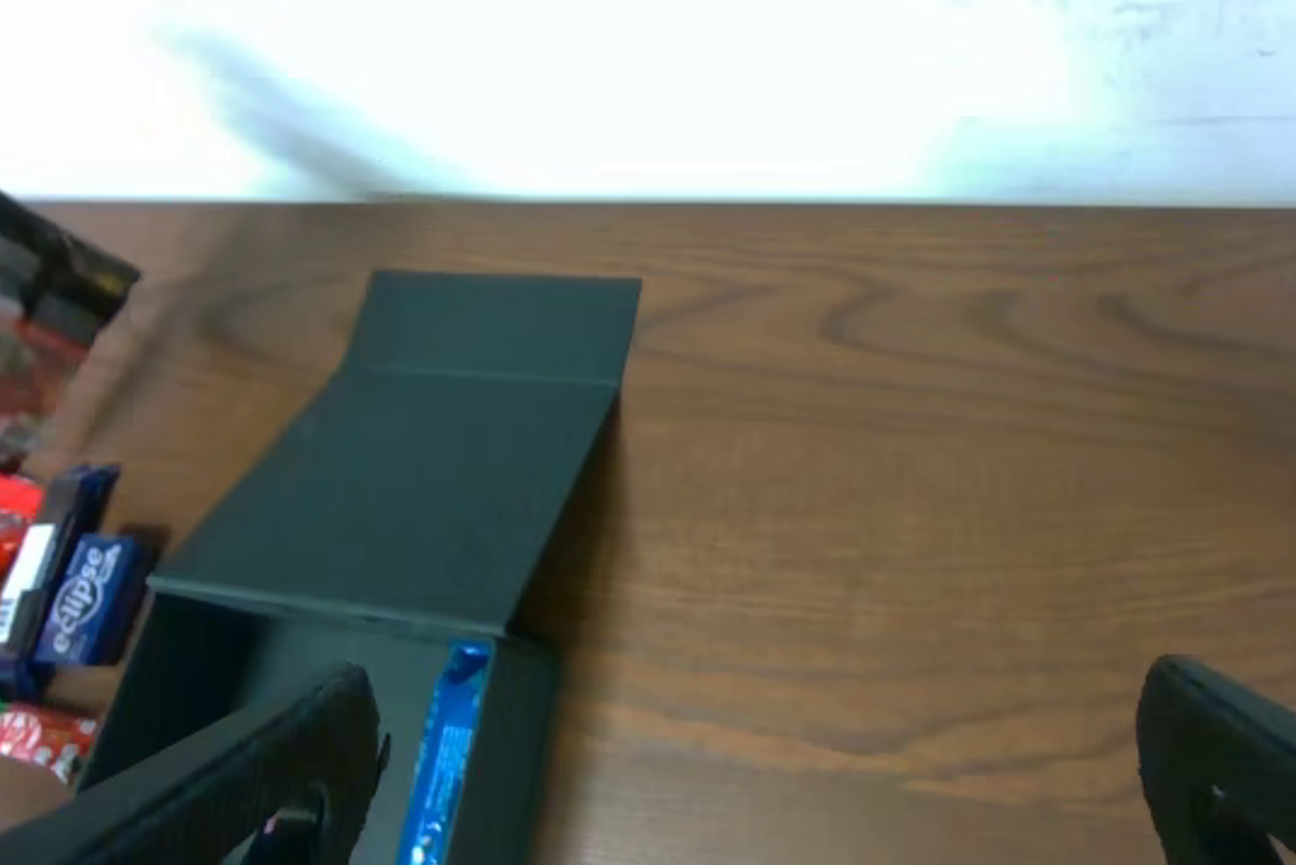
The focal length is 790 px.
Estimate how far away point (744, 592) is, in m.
0.436
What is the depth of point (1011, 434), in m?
0.448
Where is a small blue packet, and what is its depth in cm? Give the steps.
Pixel: (93, 602)
Endpoints: (72, 663), (119, 539)
Size in the image = √((119 - 72)² + (663 - 539)²) = 133 px
Real size ≈ 7.4 cm
Depth = focal length · real size / size in the image = 790 · 7.4 / 133 = 44.0 cm
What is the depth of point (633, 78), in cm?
47.7
